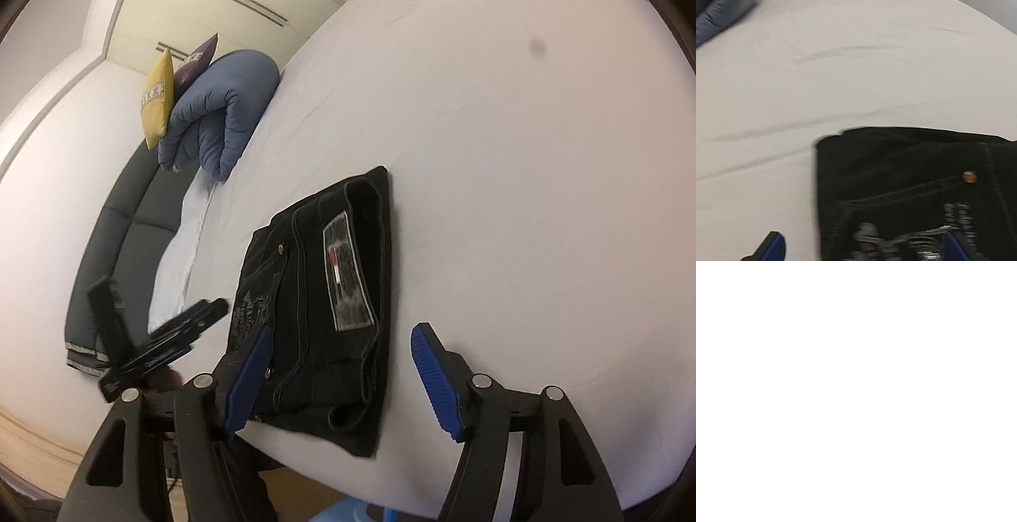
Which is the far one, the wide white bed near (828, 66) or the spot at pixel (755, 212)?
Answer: The wide white bed near (828, 66).
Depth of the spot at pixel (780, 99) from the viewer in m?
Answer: Around 0.302 m.
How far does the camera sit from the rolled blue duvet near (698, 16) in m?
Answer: Around 0.552 m.
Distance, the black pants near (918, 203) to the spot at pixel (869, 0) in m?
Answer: Around 0.706 m.
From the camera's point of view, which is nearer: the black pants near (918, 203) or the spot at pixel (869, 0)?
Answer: The black pants near (918, 203).
